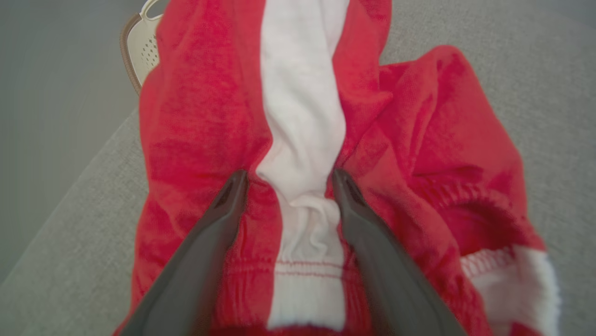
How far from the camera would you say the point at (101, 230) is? 11.1cm.
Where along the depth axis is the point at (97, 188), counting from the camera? 12.1cm.
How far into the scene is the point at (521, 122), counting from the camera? 10.4cm.
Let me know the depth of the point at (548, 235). 8.4cm.
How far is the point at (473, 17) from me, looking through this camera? 13.6cm.
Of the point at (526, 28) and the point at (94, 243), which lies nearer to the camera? The point at (94, 243).
